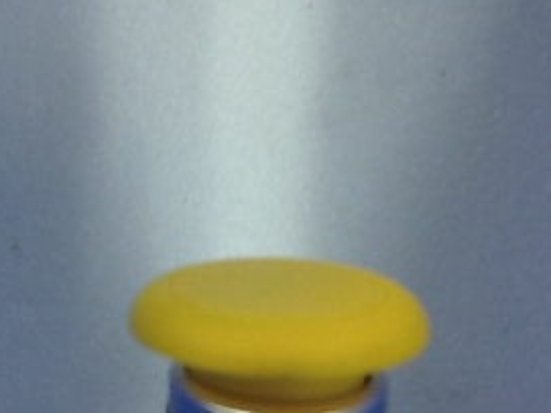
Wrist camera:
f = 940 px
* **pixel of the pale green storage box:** Not in view.
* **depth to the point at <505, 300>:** 200mm.
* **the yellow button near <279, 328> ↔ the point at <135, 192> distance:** 71mm.
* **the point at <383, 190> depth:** 197mm.
